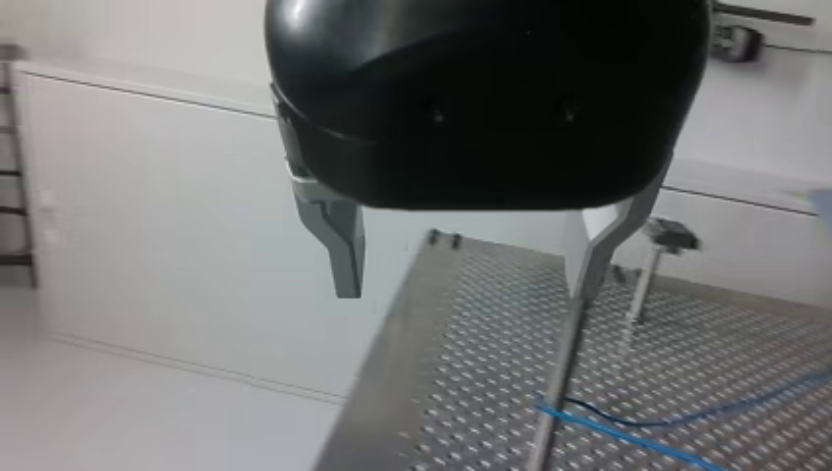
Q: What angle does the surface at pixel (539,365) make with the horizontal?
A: 0°
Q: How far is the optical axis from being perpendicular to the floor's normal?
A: 21°
